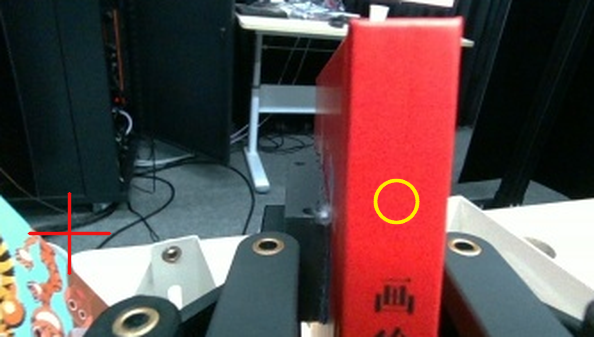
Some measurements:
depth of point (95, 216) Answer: Approx. 5.1 feet
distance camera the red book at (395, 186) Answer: Approx. 0.2 feet
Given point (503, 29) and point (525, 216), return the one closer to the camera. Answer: Point (525, 216)
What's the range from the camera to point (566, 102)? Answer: Approx. 4.9 feet
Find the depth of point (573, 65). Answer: Approx. 4.7 feet
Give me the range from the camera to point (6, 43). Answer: Approx. 3.7 feet
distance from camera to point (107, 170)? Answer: Approx. 4.7 feet
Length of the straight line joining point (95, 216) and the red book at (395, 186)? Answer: Approx. 5.6 feet
